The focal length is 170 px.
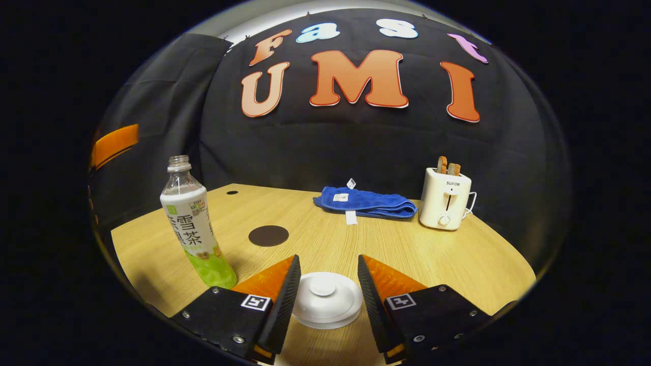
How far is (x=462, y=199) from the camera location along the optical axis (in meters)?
0.293

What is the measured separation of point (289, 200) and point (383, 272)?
0.520 m

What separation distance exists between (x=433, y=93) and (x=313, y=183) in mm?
631

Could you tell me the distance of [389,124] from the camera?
50.1 cm

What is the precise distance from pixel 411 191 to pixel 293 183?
49.5 centimetres

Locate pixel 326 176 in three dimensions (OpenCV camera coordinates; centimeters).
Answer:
(0.0, -5.0, 65.2)

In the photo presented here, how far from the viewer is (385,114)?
1.619 feet

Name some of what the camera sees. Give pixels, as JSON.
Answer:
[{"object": "wooden worktop", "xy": [457, 259]}, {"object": "white teacup lid", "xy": [327, 300]}]

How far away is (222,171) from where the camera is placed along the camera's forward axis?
2.743 feet

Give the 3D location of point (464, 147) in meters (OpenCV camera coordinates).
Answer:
(0.492, -0.163, 0.413)

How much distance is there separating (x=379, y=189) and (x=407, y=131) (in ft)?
0.881

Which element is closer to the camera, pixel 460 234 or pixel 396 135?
pixel 460 234

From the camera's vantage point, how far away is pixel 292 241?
0.319 metres

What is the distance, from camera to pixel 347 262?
254 mm

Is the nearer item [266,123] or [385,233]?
[385,233]

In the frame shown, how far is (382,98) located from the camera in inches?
18.70

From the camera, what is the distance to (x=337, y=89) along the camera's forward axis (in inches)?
20.38
